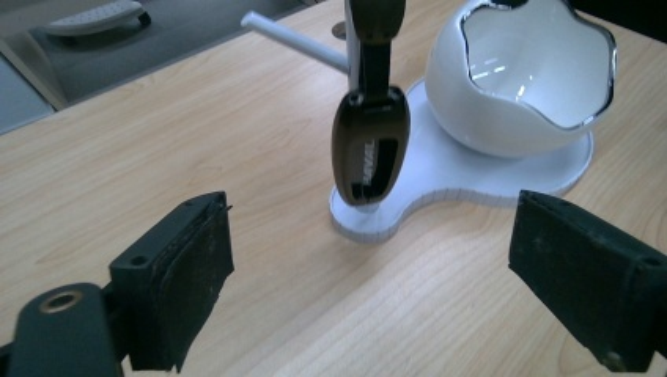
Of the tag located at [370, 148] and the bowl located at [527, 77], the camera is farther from the bowl.
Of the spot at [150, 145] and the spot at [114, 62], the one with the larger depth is the spot at [114, 62].
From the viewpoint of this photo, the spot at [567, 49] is 10.8 inches away.
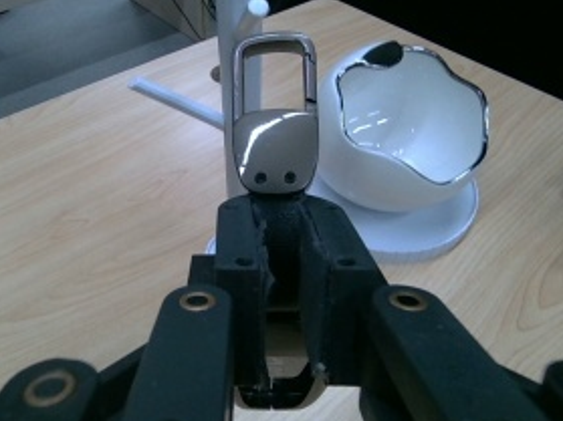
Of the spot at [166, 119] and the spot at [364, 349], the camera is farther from the spot at [166, 119].
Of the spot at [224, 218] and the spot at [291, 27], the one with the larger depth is the spot at [291, 27].
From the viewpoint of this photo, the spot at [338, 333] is 3.2 inches away.
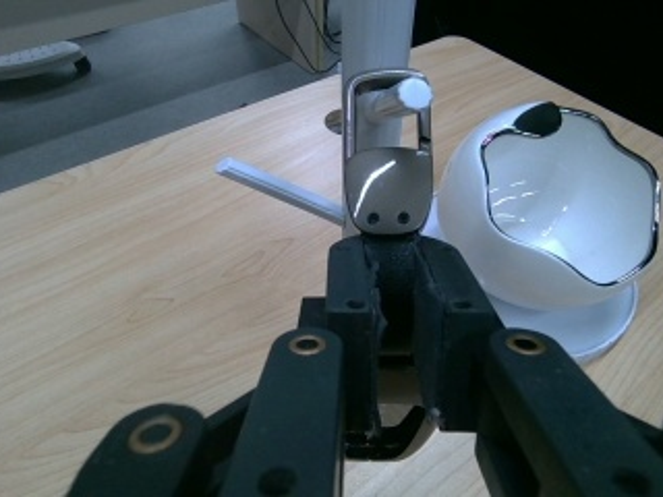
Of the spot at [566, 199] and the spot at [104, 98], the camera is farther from the spot at [104, 98].
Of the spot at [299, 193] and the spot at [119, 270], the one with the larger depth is the spot at [119, 270].
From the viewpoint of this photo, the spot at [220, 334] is 11.7 inches away.
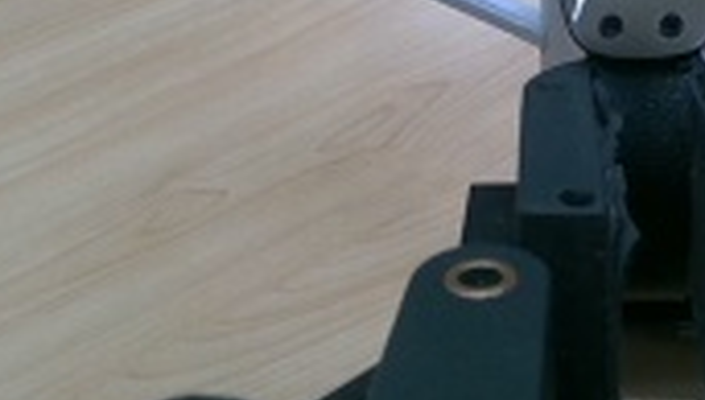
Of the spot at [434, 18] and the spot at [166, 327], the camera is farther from the spot at [434, 18].
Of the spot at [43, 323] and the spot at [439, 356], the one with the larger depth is the spot at [43, 323].
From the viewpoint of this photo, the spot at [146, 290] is 13.2 inches away.
